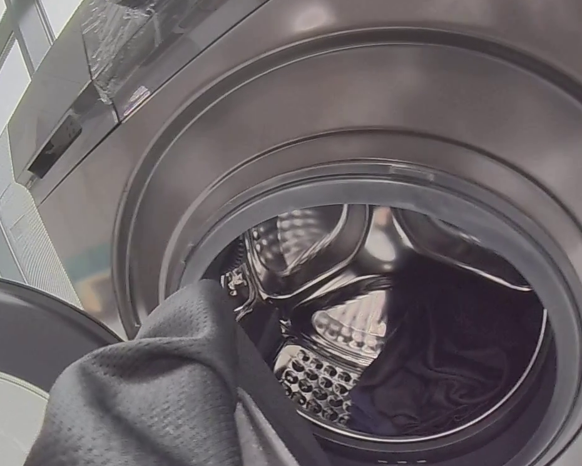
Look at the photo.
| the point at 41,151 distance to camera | 25.1 cm |
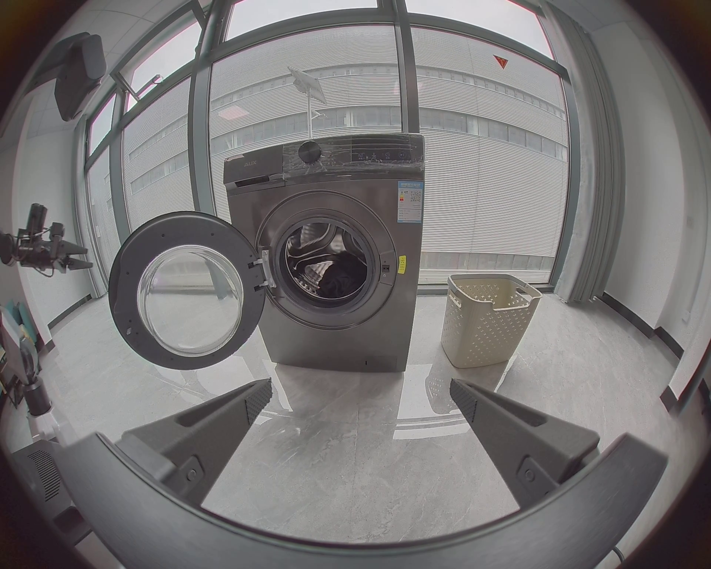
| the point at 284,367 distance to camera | 78.9 cm |
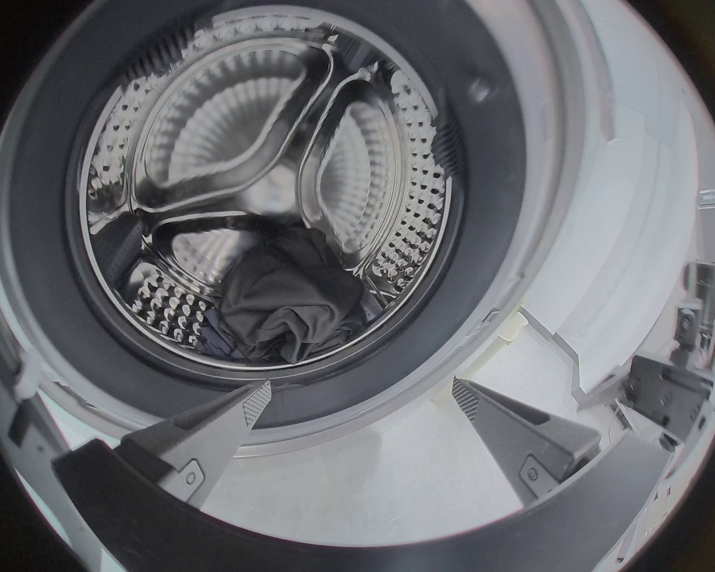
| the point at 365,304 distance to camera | 24.2 cm |
